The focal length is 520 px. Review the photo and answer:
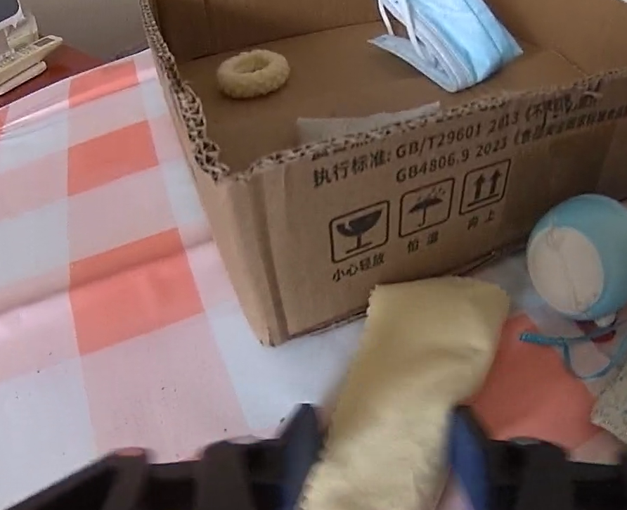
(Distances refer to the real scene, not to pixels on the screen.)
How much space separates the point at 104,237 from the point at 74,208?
0.115 feet

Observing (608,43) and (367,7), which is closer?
(608,43)

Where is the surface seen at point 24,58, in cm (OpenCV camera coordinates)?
(-35.4, -23.9, 53.2)

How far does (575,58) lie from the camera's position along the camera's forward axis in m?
0.297

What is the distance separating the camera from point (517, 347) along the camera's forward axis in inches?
7.04

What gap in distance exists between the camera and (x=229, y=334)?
195 mm

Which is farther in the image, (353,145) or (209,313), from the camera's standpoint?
(209,313)

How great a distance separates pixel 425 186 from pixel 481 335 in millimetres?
53

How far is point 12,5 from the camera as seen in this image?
508 mm

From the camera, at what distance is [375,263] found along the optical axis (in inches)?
6.90

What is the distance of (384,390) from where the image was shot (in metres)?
0.154

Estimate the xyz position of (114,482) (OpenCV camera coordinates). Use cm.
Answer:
(-3.7, 4.0, 8.3)

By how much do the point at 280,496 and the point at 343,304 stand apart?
0.094 metres

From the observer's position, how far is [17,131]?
330 millimetres

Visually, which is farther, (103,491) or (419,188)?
(419,188)

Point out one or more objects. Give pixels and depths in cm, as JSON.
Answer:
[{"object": "blue-and-cream plush ball", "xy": [590, 261], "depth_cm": 15.7}, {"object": "blue face mask", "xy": [449, 25], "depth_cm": 27.1}, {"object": "yellow cloth", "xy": [414, 384], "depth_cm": 15.4}, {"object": "cardboard box", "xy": [463, 215], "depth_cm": 17.8}, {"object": "cream scrunchie", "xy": [254, 74], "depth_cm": 28.1}, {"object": "checked table", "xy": [62, 271], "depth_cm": 22.5}]

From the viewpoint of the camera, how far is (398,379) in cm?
15.6

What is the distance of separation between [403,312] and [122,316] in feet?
0.371
